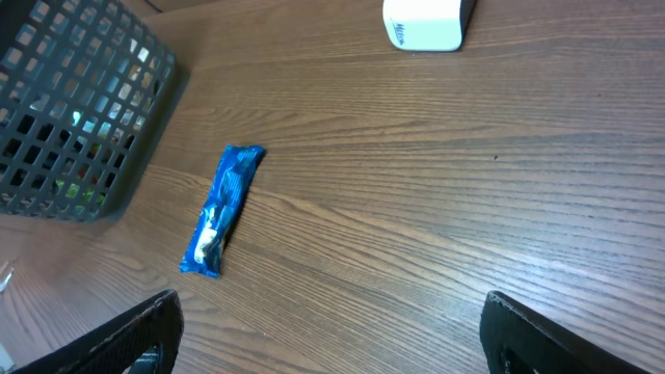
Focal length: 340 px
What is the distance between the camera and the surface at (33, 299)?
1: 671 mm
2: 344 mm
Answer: 1
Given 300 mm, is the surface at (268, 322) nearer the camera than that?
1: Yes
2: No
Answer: 2
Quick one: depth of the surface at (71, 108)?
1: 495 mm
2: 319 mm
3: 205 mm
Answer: 1
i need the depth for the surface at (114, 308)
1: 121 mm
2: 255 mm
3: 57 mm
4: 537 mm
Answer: 4
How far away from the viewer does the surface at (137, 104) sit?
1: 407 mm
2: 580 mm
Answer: 2
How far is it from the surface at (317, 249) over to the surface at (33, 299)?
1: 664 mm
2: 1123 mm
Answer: 1
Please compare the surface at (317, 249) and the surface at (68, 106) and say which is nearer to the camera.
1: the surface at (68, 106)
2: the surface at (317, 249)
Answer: 2
